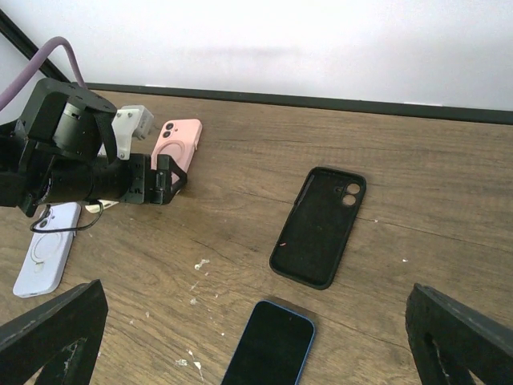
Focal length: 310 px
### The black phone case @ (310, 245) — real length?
Looks like 15.2 centimeters.

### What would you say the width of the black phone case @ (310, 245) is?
7.6 centimeters

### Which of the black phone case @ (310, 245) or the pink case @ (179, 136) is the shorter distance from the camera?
The black phone case is in front.

